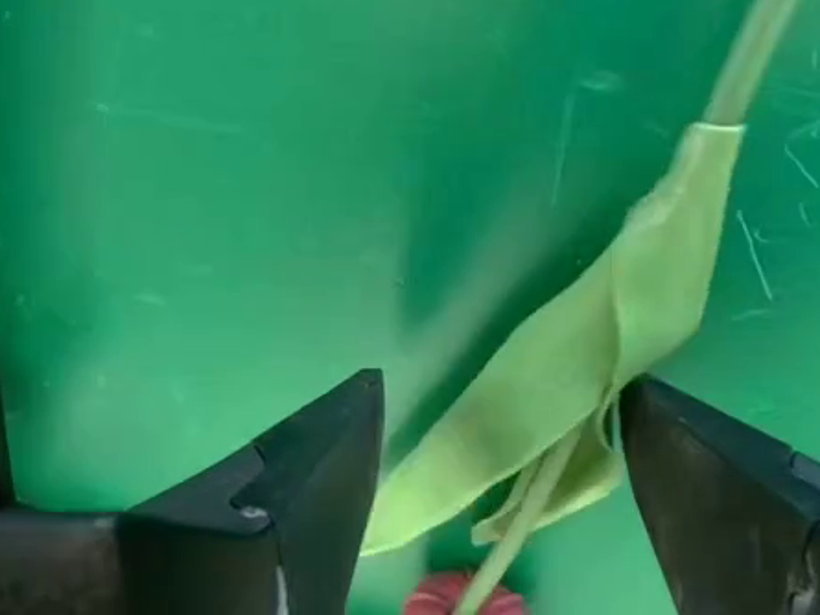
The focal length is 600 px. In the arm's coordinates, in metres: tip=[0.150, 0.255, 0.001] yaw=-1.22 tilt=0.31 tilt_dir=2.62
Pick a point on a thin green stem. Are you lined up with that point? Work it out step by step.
Thin green stem: at (756, 35)
Going straight down, the gripper lands at: (508, 393)
Offset right in the image ≈ 0.029 m
Offset up in the image ≈ 0.062 m
Image right, in the arm's axes = (cos(yaw), sin(yaw)) = (cos(-1.22), sin(-1.22)) = (0.344, -0.939)
Image up, in the arm's axes = (-sin(yaw), cos(yaw)) = (0.939, 0.344)
Move = offset right × image right + offset up × image up = 0.029 × (0.344, -0.939) + 0.062 × (0.939, 0.344) = (0.068, -0.006) m
Target = tip + move = (0.150, 0.255) + (0.068, -0.006) = (0.218, 0.249) m
Distance to move = √(0.068² + (-0.006)²) = 0.068 m
Lined up (within 0.02 m)? 0.068 ≥ 0.02, so no
